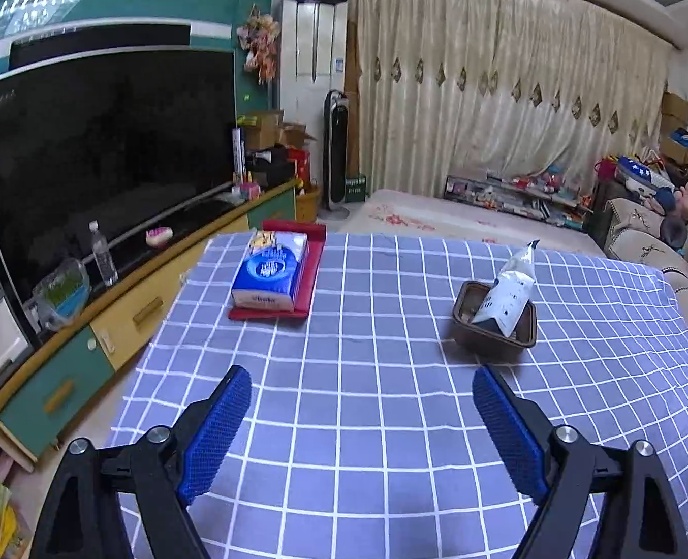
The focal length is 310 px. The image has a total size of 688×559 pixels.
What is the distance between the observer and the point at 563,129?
193.4 centimetres

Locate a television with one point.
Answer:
(102,157)

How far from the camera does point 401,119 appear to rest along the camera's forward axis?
7.888 ft

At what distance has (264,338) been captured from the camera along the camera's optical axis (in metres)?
0.233

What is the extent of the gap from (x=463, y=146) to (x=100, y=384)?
291.5 cm

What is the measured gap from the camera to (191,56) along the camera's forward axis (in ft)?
3.714

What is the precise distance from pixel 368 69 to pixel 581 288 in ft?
8.782

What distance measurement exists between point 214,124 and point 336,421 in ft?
5.766

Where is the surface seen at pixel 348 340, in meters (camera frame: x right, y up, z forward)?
(0.003, -0.046, 0.233)

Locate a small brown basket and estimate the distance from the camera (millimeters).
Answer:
[468, 309], 223 millimeters

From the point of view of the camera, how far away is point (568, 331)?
9.29 inches

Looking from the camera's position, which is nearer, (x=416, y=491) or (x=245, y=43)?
(x=416, y=491)

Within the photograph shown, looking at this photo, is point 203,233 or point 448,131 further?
point 448,131

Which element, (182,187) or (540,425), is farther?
(182,187)

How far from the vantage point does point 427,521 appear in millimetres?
118

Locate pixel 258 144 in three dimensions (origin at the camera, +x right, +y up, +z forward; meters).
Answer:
(-0.520, 0.812, 1.713)

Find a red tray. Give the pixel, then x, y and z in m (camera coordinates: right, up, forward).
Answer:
(310, 279), at (-0.030, 0.000, 0.284)

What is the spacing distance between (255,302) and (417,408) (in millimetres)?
150

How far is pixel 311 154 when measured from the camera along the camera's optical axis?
2196 mm

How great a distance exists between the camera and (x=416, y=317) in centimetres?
25.8
